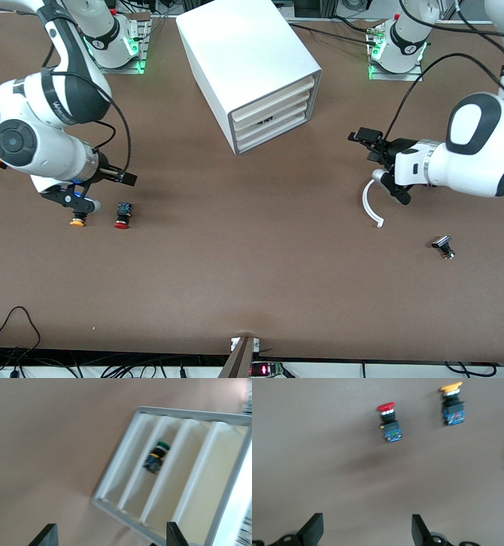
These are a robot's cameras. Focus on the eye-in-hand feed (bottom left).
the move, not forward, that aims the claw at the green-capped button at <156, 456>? 0.088 m right, 0.040 m up.
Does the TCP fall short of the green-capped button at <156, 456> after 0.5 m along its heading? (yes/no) No.
